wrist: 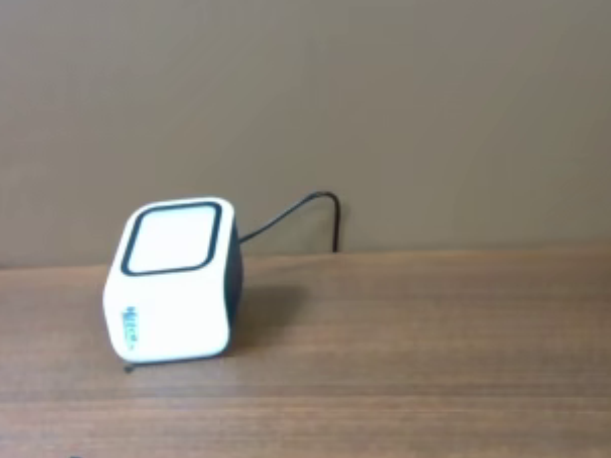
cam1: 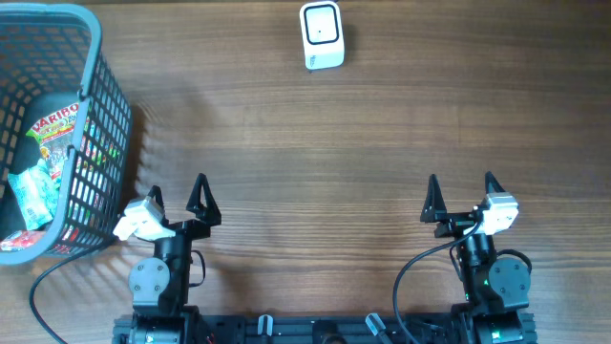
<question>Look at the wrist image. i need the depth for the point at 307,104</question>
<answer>roughly 60.5cm</answer>
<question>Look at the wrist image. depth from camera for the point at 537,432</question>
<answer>roughly 36.7cm</answer>
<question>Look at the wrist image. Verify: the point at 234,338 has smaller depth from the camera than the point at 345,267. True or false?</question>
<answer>true</answer>
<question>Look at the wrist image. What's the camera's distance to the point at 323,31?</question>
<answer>roughly 57.6cm</answer>
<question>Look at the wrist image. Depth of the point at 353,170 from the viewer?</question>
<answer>roughly 62.1cm</answer>
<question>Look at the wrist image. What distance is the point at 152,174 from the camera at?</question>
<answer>roughly 66.8cm</answer>
